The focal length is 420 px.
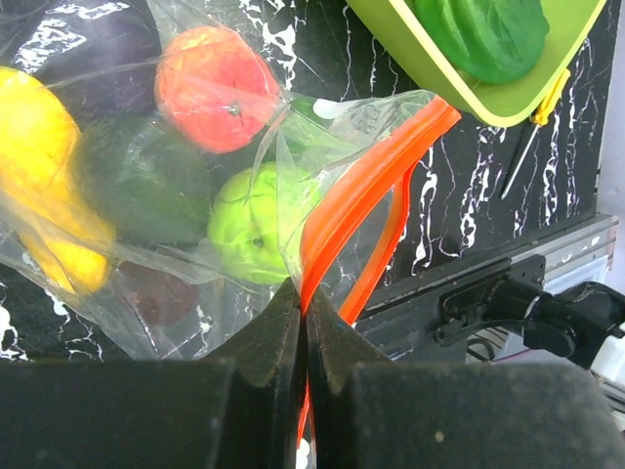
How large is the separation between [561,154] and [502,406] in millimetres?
621

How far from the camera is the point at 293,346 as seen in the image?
0.090 meters

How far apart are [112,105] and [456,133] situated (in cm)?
33.6

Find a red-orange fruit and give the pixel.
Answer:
(216, 88)

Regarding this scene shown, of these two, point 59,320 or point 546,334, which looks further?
point 546,334

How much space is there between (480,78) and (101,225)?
0.339m

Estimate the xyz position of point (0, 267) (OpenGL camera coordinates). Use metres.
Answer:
(-0.199, -0.021, -0.265)

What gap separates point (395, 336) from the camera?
0.477 metres

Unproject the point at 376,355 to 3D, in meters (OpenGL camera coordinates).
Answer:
(0.013, -0.024, -0.084)

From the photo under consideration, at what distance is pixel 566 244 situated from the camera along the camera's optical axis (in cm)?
62.0

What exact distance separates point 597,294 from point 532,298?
0.063 meters

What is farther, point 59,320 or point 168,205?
point 59,320

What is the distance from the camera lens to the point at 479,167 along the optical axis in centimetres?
47.9

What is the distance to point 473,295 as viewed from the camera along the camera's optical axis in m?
0.514

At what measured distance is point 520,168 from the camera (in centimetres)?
51.7

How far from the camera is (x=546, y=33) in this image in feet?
1.251

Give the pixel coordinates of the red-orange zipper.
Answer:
(372, 180)

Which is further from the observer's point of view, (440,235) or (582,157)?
(582,157)

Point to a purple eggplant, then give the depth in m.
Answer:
[89, 44], 0.253 m

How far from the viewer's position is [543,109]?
0.492m

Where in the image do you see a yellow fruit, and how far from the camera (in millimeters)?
(20,128), 212 millimeters
